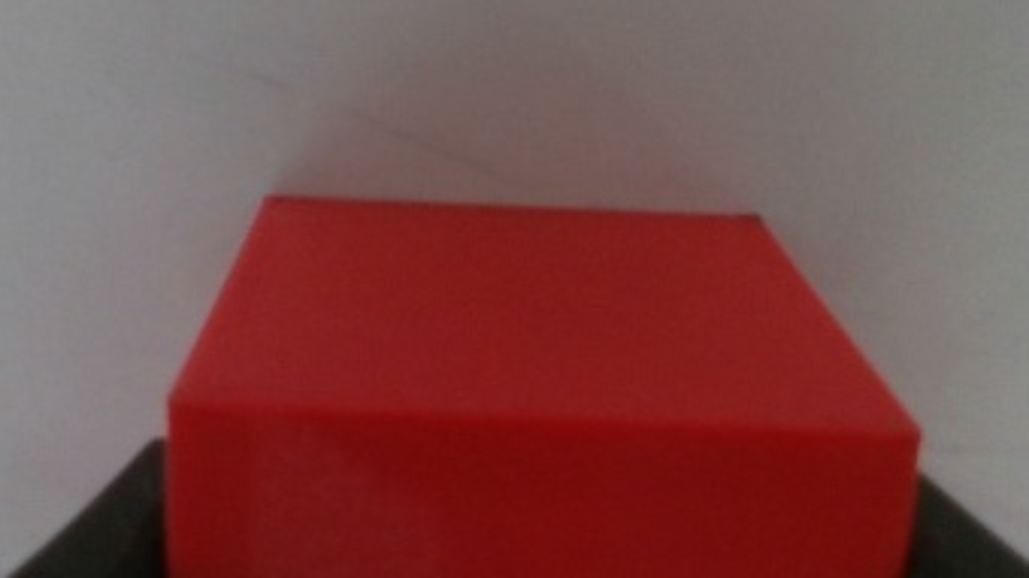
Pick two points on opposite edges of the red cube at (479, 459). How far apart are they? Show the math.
True size: about 5.0 cm
Opposite edges: (167, 459), (915, 459)
Apparent size = 915 - 167 = 748 px
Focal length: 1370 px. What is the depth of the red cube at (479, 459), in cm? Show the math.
Distance = focal length * true size / apparent size = 1370 * 5.0 / 748 = 9.2 cm
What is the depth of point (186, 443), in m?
0.090
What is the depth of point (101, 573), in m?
0.090
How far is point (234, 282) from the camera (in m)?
0.112
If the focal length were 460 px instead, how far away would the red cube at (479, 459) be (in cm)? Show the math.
Distance = focal length * true size / apparent size = 460 * 5.0 / 748 = 3.1 cm
